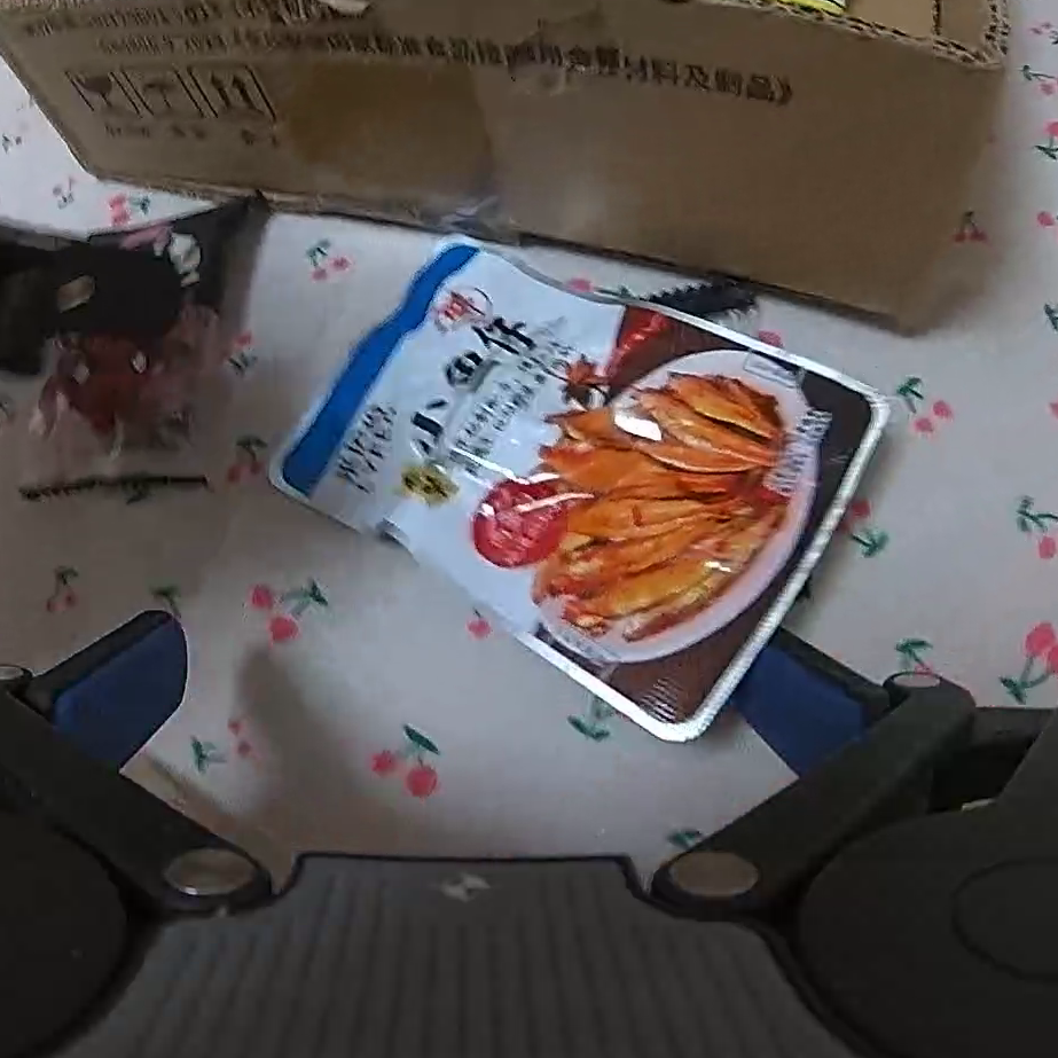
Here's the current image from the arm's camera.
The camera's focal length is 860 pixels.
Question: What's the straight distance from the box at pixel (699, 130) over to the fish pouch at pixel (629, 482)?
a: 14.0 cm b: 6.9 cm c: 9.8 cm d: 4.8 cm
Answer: b

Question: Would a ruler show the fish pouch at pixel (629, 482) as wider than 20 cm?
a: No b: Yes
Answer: a

